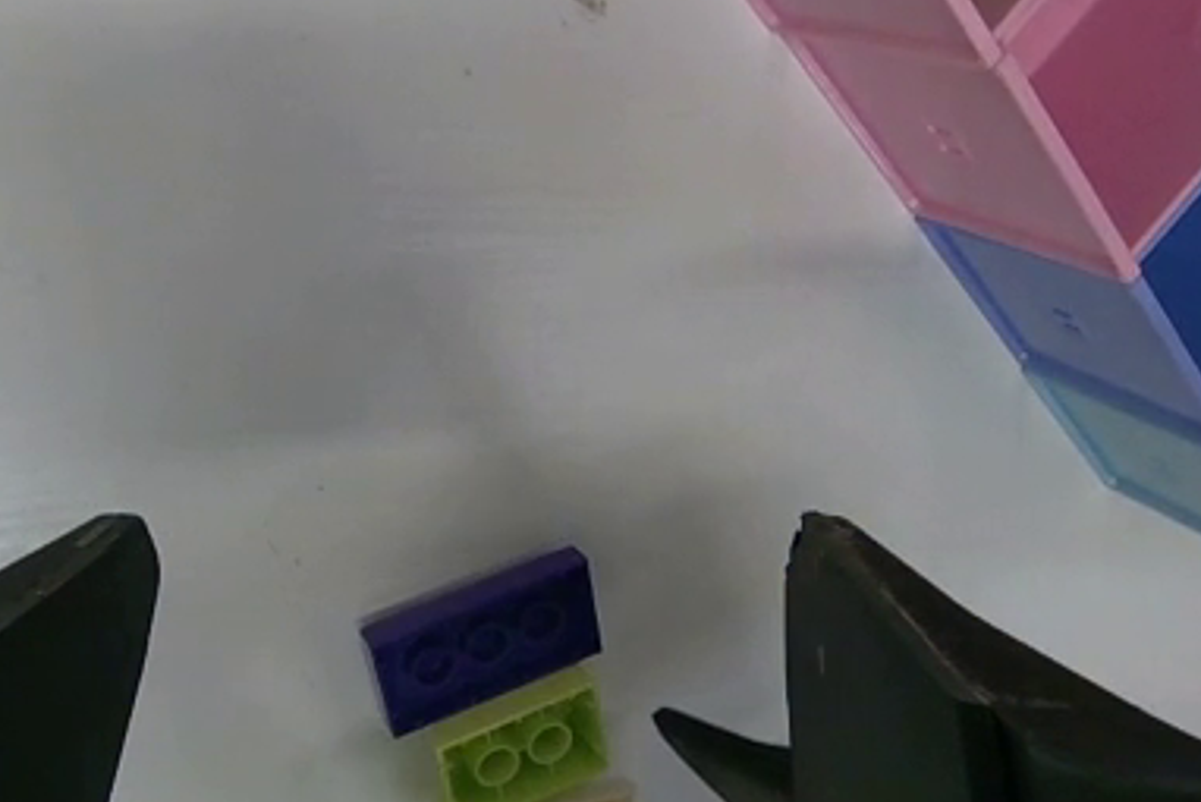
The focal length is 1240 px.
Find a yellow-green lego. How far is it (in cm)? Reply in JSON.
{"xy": [526, 746], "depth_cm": 33.5}
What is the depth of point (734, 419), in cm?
35.1
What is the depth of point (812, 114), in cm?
32.5
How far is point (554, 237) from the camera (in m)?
0.307
